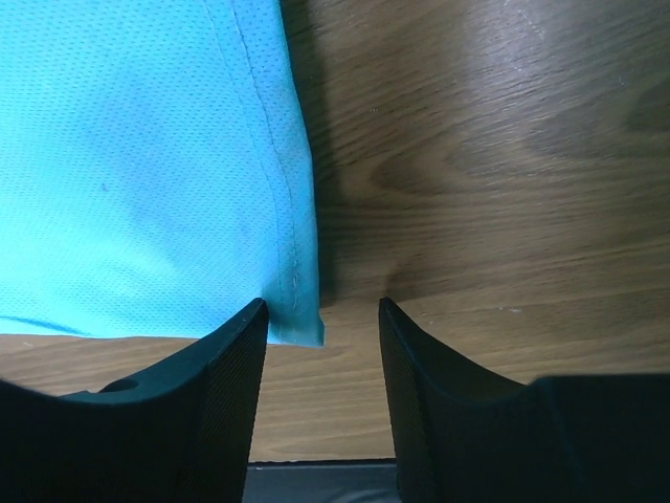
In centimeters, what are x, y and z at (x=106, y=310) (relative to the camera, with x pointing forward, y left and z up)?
(16.6, 9.4, -2.3)

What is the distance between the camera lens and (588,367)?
0.17 m

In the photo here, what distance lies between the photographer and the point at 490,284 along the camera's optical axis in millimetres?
143

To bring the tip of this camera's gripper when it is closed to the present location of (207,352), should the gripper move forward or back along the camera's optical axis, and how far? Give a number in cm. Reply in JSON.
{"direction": "back", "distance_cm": 5.4}

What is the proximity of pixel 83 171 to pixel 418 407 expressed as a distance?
4.70 inches

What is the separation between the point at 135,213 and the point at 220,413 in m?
0.08

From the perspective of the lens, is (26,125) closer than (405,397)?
No

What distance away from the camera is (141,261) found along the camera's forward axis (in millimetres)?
147

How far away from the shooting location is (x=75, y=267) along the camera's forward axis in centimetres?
15.5

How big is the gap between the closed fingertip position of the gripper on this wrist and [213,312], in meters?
0.04

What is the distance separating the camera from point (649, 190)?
0.370ft

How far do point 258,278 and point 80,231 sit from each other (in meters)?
0.07

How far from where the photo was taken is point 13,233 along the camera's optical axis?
5.78 inches

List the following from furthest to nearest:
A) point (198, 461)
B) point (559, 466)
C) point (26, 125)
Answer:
point (26, 125), point (198, 461), point (559, 466)

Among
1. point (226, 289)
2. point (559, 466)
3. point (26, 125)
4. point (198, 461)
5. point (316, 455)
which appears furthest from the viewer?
point (316, 455)

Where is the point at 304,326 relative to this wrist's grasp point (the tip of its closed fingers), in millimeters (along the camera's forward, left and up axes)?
(-1, 6, -6)

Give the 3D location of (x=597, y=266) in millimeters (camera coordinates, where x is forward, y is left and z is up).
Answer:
(133, -85, -4)

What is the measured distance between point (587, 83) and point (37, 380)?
29.1cm

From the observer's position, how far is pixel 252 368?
0.403 ft

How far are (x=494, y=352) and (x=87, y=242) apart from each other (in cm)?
16.2

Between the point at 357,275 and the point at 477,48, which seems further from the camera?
the point at 357,275

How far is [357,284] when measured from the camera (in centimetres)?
15.1

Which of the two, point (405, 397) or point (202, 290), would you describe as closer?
point (405, 397)

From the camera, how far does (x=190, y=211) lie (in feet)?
0.43

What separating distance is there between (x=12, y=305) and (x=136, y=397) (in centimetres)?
15.2

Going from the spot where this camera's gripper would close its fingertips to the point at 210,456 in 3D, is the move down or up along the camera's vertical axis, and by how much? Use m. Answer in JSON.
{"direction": "down", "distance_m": 0.022}

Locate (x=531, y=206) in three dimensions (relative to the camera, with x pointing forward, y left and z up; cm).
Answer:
(12.1, -5.7, 1.4)
